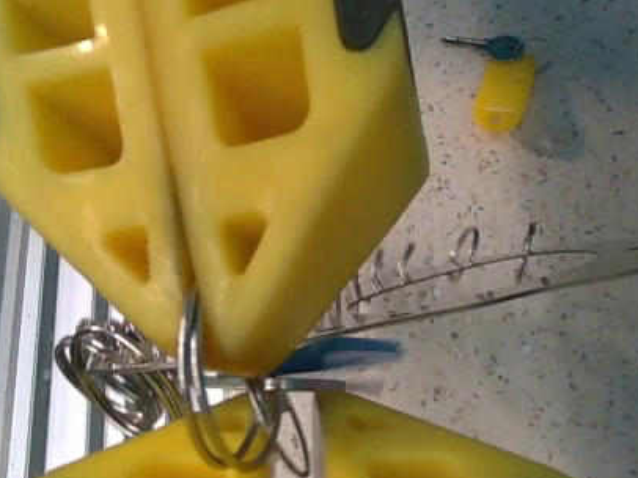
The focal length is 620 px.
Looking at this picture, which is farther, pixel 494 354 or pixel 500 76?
pixel 500 76

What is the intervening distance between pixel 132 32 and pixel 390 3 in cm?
2.7

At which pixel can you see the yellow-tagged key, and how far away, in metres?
(503,96), 0.279 metres

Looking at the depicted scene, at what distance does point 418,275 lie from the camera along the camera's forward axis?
10.66 inches

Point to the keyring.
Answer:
(223,420)

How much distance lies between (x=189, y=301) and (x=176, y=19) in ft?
0.095

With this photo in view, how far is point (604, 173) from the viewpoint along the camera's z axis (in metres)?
0.269

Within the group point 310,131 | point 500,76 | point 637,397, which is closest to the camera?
point 310,131

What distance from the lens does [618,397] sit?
0.797 feet

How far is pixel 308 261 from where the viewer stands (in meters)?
0.063

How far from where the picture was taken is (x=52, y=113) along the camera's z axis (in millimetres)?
67

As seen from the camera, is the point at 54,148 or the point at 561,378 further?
the point at 561,378

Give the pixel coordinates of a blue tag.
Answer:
(338,354)

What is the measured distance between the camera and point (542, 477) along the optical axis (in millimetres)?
68

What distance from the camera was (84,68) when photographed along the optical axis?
0.063 metres

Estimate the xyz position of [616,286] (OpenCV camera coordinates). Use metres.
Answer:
(0.119, 0.019, 0.255)

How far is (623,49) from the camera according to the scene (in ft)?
0.937

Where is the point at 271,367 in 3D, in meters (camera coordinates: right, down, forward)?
(-0.006, 0.014, 0.071)
